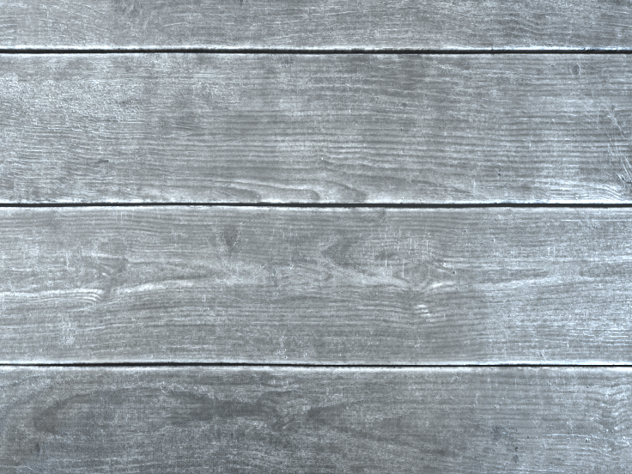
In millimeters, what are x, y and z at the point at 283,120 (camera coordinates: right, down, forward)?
(-36, -130, 838)

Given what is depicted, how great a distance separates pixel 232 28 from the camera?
0.84m

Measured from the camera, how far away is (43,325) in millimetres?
824

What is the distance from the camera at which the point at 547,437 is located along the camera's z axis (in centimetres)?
86

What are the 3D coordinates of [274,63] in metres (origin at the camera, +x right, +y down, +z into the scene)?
(-0.05, -0.20, 0.84)

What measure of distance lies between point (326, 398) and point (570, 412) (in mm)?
262

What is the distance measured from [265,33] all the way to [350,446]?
1.51ft

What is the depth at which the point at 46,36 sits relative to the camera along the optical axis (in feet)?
2.70

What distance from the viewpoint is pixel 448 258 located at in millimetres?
848

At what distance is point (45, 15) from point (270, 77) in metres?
0.27

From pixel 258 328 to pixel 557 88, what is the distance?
16.9 inches

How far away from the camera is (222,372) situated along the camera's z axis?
0.84 meters

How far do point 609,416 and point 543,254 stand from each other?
0.18 m

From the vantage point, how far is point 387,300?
845 mm

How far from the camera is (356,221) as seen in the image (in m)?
0.84

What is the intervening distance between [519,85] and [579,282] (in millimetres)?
227

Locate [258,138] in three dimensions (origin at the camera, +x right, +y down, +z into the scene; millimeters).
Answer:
(-65, -110, 836)

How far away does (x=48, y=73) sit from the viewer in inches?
32.3
